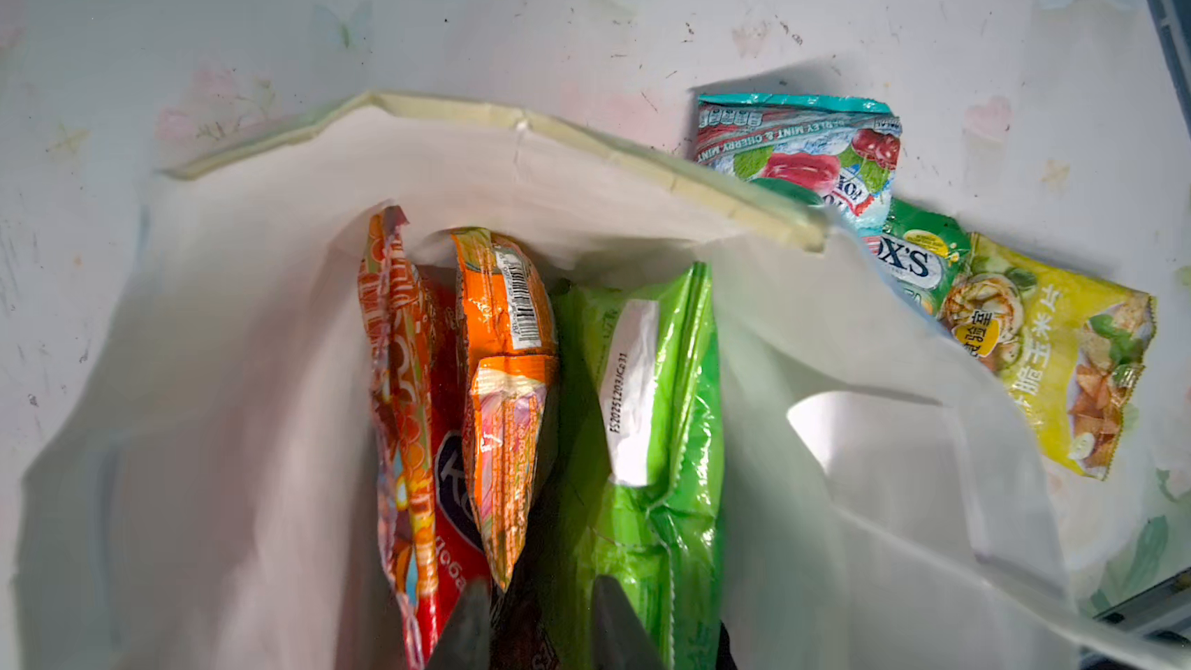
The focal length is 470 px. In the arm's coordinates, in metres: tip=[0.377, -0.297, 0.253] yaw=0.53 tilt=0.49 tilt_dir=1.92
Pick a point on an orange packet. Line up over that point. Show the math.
Orange packet: at (507, 333)
Spot straight below the gripper: (527, 506)
Offset right in the image ≈ -0.005 m
Offset up in the image ≈ 0.046 m
Image right, in the arm's axes = (cos(yaw), sin(yaw)) = (cos(0.53), sin(0.53)) = (0.863, 0.506)
Image up, in the arm's axes = (-sin(yaw), cos(yaw)) = (-0.506, 0.863)
Move = offset right × image right + offset up × image up = -0.005 × (0.863, 0.506) + 0.046 × (-0.506, 0.863) = (-0.028, 0.037) m
New position = tip + move = (0.377, -0.297) + (-0.028, 0.037) = (0.349, -0.260) m
Length of the move = √((-0.028)² + 0.037²) = 0.046 m
Lined up before moving (within 0.02 m)? 0.046 ≥ 0.02, so no
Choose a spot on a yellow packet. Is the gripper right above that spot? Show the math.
Yellow packet: at (1056, 328)
Spot straight below the gripper: (527, 506)
Offset right in the image ≈ 0.375 m
Offset up in the image ≈ 0.047 m
Image right, in the arm's axes = (cos(yaw), sin(yaw)) = (cos(0.53), sin(0.53)) = (0.863, 0.506)
Image up, in the arm's axes = (-sin(yaw), cos(yaw)) = (-0.506, 0.863)
Move = offset right × image right + offset up × image up = 0.375 × (0.863, 0.506) + 0.047 × (-0.506, 0.863) = (0.300, 0.230) m
New position = tip + move = (0.377, -0.297) + (0.300, 0.230) = (0.677, -0.067) m
Length of the move = √(0.300² + 0.230²) = 0.378 m
Lined up (within 0.02 m)? 0.378 ≥ 0.02, so no
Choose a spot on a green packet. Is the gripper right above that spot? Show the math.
Green packet: at (637, 478)
Spot straight below the gripper: (527, 506)
Offset right in the image ≈ 0.030 m
Offset up in the image ≈ 0.009 m
Image right, in the arm's axes = (cos(yaw), sin(yaw)) = (cos(0.53), sin(0.53)) = (0.863, 0.506)
Image up, in the arm's axes = (-sin(yaw), cos(yaw)) = (-0.506, 0.863)
Move = offset right × image right + offset up × image up = 0.030 × (0.863, 0.506) + 0.009 × (-0.506, 0.863) = (0.021, 0.023) m
New position = tip + move = (0.377, -0.297) + (0.021, 0.023) = (0.398, -0.274) m
Length of the move = √(0.021² + 0.023²) = 0.031 m
Lined up (within 0.02 m)? 0.031 ≥ 0.02, so no
